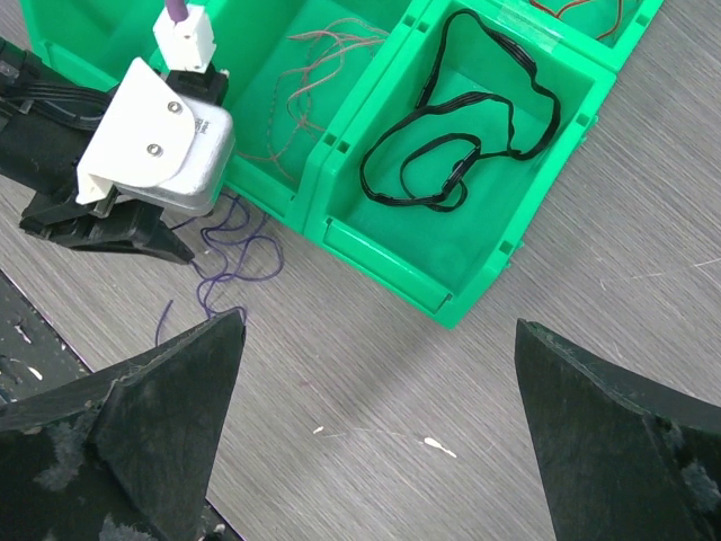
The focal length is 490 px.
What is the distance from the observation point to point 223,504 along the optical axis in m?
0.365

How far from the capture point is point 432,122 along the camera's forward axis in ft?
1.196

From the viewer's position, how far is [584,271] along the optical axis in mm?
349

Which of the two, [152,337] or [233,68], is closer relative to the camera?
[233,68]

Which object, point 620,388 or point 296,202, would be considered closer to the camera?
point 620,388

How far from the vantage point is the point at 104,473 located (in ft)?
0.262

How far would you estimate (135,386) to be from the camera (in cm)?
9.1

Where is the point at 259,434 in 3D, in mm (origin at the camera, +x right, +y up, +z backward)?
(-75, -122, -366)

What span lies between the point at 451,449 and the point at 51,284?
33.4cm

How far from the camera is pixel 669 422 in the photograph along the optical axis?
0.069 m

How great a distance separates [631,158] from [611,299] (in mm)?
107

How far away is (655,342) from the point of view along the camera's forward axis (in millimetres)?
339

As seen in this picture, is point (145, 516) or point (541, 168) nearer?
point (145, 516)

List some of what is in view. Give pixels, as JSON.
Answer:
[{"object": "black cable", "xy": [445, 203]}]

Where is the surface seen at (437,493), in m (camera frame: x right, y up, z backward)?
(0.056, -0.161, -0.348)

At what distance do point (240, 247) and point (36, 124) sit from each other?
167 mm

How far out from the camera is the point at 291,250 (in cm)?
37.5

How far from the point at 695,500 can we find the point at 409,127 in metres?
0.334
